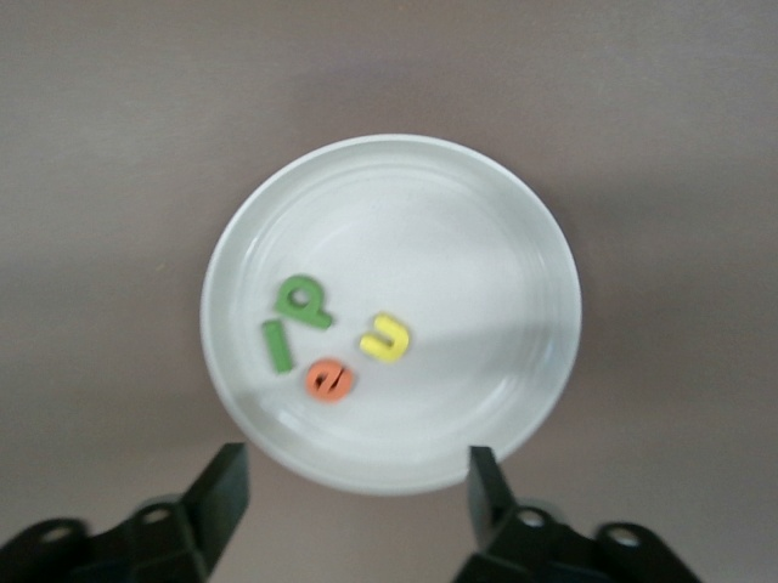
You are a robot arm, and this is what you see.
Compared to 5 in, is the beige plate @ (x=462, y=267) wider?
Yes.
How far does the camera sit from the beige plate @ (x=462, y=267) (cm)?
26.0 cm.
